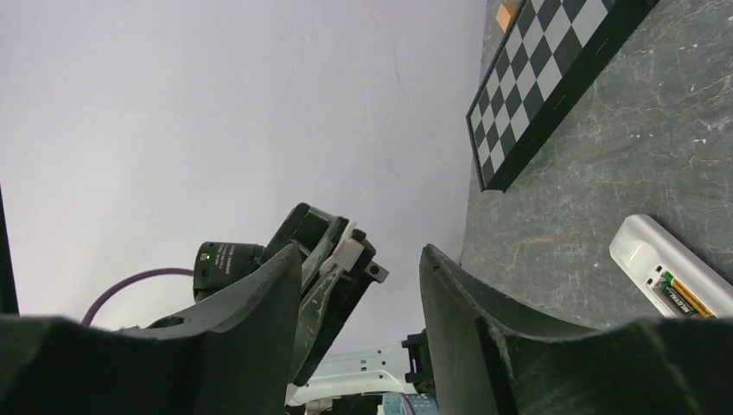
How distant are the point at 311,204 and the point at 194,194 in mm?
240

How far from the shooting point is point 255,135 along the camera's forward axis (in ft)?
2.489

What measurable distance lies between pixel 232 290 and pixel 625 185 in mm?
375

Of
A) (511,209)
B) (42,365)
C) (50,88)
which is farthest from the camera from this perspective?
(50,88)

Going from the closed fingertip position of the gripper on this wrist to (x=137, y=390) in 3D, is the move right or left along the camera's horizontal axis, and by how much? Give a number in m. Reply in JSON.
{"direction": "left", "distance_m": 0.026}

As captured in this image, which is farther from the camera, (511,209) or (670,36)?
(511,209)

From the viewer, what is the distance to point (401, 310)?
86.1 centimetres

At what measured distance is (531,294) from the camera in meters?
0.499

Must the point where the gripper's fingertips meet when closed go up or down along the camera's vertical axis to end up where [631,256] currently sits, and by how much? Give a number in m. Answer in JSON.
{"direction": "down", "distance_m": 0.023}

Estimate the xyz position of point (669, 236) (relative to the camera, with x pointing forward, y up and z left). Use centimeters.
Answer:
(28.9, -2.2, -23.8)

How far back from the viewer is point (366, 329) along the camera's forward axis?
2.822 feet

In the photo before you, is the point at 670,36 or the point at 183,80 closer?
the point at 670,36

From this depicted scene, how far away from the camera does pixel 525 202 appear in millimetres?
524

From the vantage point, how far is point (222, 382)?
6.3 cm

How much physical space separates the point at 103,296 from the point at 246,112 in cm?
50.0

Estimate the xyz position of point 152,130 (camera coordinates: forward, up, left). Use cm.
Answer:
(73.8, 15.5, 42.1)

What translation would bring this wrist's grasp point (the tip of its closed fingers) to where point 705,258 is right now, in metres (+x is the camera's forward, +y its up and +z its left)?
(0.120, -0.019, -0.250)

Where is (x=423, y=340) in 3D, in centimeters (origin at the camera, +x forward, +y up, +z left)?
(52.9, -18.6, -8.4)

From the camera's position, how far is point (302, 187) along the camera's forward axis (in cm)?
78.7

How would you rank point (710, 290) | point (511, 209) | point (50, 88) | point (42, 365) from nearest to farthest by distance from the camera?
point (42, 365), point (710, 290), point (511, 209), point (50, 88)

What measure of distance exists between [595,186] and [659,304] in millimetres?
141

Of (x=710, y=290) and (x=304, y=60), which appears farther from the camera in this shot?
(x=304, y=60)

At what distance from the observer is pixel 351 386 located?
52.3 cm

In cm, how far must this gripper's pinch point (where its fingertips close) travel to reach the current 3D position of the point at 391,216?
66.8

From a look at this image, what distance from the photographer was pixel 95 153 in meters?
0.737

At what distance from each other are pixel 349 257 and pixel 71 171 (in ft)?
2.668

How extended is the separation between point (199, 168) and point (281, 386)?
2.429ft
